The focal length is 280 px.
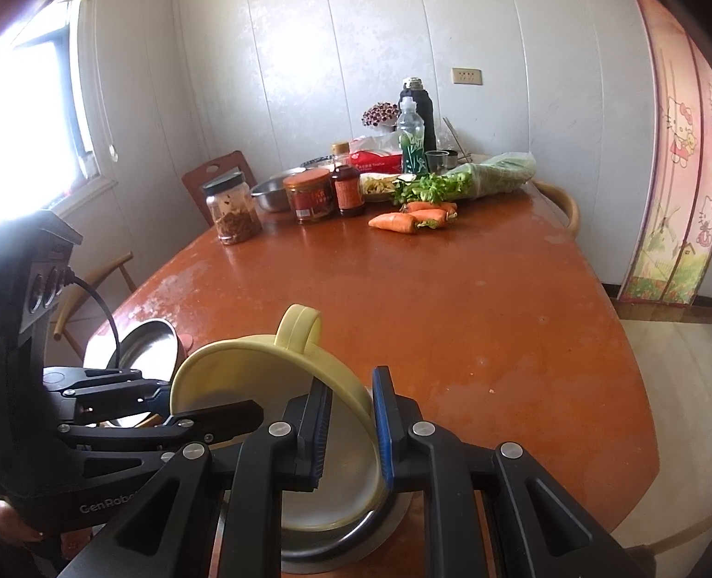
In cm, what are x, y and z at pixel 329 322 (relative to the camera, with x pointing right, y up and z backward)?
(-3.1, -3.9, -32.7)

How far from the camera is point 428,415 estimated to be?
0.214 m

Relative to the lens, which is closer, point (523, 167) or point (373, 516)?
point (373, 516)

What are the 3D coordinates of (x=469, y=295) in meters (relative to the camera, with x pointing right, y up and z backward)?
(0.138, -0.007, -0.329)

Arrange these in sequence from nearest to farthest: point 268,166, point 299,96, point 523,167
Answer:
point 523,167 → point 299,96 → point 268,166

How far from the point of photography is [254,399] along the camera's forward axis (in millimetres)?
149

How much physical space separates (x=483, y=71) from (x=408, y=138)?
690 millimetres

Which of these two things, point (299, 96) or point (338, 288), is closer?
point (338, 288)

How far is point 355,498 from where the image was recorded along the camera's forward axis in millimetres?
111

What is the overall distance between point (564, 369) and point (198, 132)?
183.1 centimetres

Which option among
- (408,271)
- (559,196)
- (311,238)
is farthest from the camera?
(559,196)

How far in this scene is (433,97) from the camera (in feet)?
3.193

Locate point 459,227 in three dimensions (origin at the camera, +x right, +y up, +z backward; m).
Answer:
(0.183, 0.110, -0.474)

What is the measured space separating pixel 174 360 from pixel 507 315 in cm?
35.5

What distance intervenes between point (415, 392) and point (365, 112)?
1.123 metres

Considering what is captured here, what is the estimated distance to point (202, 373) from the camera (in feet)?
0.443

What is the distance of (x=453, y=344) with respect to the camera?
0.891 feet

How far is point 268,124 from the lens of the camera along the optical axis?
122.2 cm

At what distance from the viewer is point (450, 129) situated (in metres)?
0.857

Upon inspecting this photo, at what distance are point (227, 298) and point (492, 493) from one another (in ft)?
1.371

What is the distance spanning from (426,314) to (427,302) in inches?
0.83

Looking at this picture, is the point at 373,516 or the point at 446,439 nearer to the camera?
the point at 446,439

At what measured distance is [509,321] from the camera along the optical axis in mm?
284
